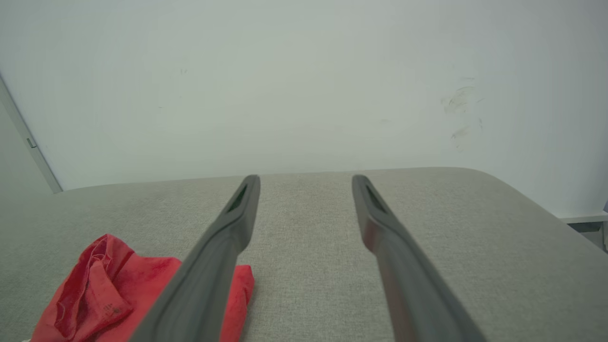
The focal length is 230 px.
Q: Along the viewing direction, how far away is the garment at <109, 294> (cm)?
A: 20 centimeters
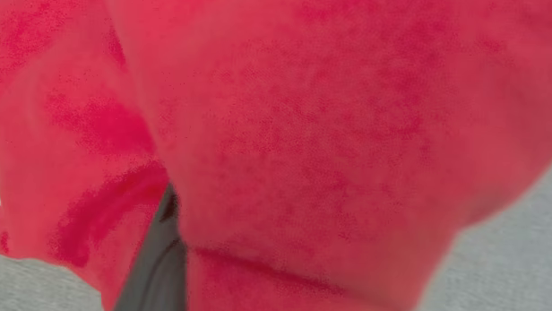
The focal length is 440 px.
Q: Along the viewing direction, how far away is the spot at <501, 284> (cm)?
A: 29 centimeters
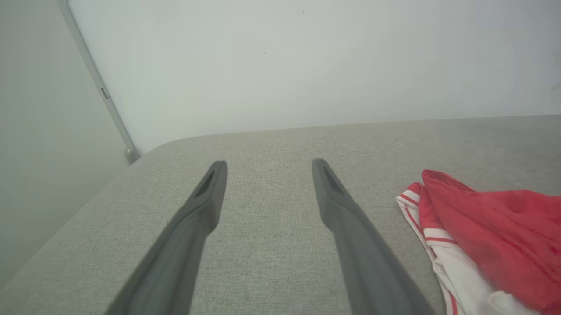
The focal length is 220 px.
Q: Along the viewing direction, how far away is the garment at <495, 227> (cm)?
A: 17 centimeters
